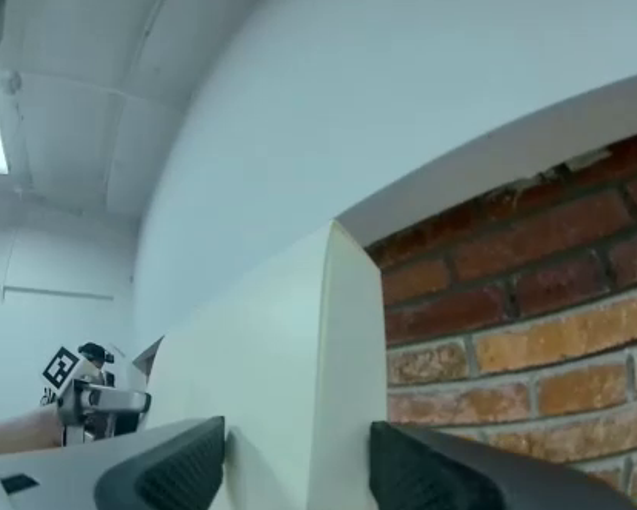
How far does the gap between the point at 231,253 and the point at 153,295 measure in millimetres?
922

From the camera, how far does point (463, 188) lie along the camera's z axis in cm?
22.7

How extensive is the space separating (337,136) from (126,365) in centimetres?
268.8

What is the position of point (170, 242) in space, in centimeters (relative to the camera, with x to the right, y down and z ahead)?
(-60.3, -7.2, 85.3)

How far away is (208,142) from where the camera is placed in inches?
29.16

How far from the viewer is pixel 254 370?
0.294 ft

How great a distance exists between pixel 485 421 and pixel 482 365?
0.223 ft

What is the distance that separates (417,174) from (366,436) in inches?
8.31

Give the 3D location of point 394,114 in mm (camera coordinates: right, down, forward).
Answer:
(82, -151, 237)

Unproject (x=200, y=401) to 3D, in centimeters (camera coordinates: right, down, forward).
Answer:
(-6.3, 7.7, 9.8)

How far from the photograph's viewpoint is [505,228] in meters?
0.254

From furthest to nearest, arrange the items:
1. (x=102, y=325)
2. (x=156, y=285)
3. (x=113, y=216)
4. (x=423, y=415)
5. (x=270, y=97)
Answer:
(x=113, y=216) → (x=102, y=325) → (x=156, y=285) → (x=270, y=97) → (x=423, y=415)

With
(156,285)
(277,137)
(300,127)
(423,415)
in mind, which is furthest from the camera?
(156,285)

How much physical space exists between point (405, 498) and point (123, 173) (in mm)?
2718

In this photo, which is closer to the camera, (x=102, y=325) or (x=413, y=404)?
(x=413, y=404)

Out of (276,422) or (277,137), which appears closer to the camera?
(276,422)

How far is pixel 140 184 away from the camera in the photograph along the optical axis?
198.0 centimetres

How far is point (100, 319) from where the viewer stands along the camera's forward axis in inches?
68.17

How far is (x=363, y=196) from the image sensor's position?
238mm

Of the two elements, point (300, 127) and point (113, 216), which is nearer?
point (300, 127)

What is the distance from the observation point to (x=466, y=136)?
0.584ft

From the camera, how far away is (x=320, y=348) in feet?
0.266

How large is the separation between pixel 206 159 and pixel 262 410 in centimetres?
79.9
